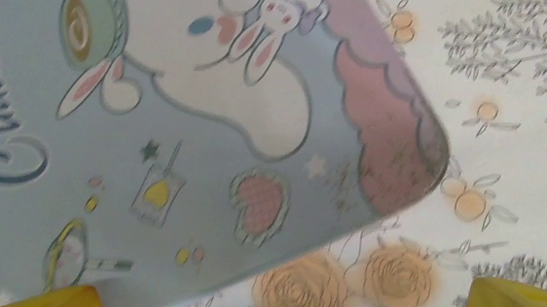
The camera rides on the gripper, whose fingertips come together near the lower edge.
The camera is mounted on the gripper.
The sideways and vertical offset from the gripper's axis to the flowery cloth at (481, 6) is 3.7 inches to the right and 2.4 inches up.
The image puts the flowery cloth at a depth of 7.0 inches.
